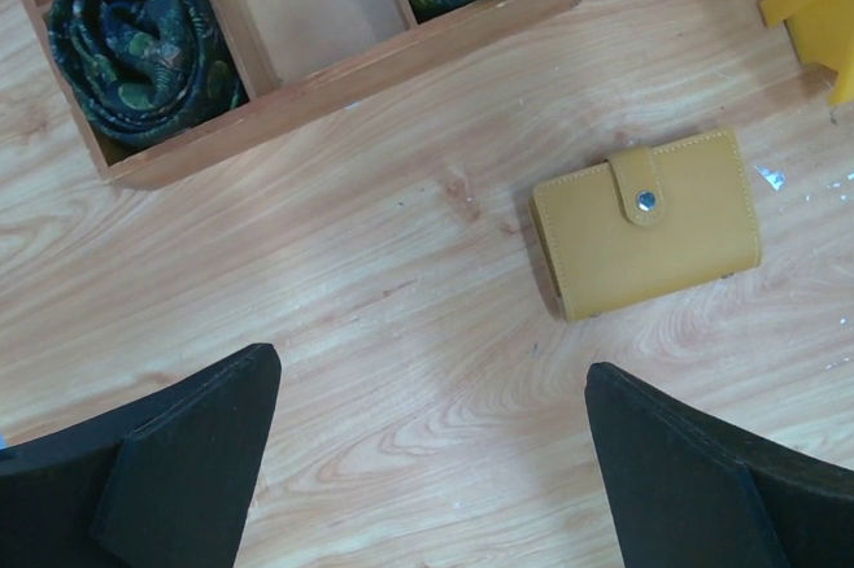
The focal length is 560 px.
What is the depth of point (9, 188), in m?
0.331
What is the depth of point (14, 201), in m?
0.331
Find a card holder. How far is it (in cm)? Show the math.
Pixel: (645, 221)
Opposite edges: (544, 252), (749, 191)
Span in pixels = sqrt((749 - 544)^2 + (252 - 191)^2) = 214 px
True span ≈ 10.7 cm
Distance from the camera = focal length * true span / span in pixels = 560 * 10.7 / 214 = 28.0 cm
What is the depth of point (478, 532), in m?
0.329
